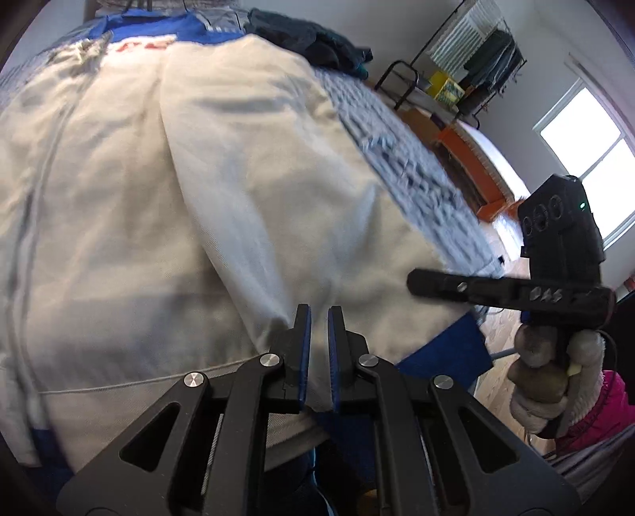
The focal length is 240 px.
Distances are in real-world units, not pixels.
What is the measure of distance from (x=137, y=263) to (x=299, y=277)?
0.095m

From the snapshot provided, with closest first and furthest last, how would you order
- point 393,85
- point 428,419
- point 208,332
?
1. point 428,419
2. point 208,332
3. point 393,85

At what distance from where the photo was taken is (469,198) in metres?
1.422

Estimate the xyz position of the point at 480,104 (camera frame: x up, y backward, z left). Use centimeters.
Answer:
(163.9, -188.3, -180.2)

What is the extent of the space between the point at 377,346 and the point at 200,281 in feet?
0.374

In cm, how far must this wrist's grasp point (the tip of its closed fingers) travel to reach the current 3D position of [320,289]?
1.6

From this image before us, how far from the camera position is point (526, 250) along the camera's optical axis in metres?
0.172

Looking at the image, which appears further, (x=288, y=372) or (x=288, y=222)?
(x=288, y=222)

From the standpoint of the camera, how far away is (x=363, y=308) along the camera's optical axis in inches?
5.89

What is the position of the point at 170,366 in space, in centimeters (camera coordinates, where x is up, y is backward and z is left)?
(-5.6, -9.2, 7.2)

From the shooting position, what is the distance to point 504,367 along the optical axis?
0.750 metres

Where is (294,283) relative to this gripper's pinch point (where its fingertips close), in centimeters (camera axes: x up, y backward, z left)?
(1.7, -0.5, 1.3)

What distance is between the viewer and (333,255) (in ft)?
0.500

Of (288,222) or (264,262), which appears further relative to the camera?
(288,222)

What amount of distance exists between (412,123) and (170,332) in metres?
2.139

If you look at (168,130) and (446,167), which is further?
(446,167)

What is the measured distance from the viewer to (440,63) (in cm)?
147.0

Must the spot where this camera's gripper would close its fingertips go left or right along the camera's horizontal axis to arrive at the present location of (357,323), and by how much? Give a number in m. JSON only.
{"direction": "right", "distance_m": 0.024}

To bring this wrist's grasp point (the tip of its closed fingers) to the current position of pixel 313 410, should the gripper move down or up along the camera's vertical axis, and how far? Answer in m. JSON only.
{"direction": "down", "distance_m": 0.052}

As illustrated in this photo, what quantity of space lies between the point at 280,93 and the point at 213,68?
0.384 ft

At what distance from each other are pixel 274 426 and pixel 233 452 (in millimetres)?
76

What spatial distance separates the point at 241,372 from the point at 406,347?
121 mm

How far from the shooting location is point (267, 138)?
17.8 centimetres

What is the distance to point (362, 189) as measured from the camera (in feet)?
0.614

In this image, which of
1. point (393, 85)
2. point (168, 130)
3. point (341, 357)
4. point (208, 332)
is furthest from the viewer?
point (393, 85)

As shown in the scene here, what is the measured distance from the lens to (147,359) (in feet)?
0.287

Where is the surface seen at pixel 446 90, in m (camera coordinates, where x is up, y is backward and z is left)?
(1.573, -1.746, -1.258)
